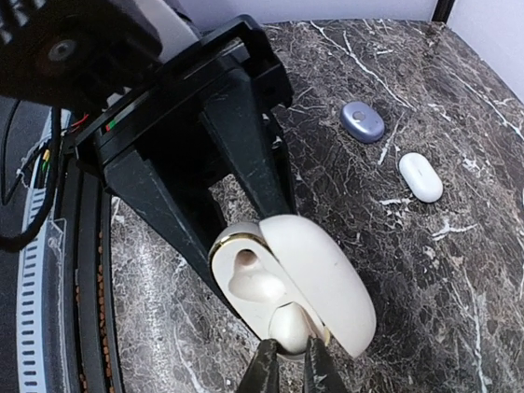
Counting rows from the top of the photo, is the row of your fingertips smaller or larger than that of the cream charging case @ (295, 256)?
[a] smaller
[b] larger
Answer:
[b] larger
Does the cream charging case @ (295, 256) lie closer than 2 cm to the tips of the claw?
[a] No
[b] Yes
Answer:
[a] No
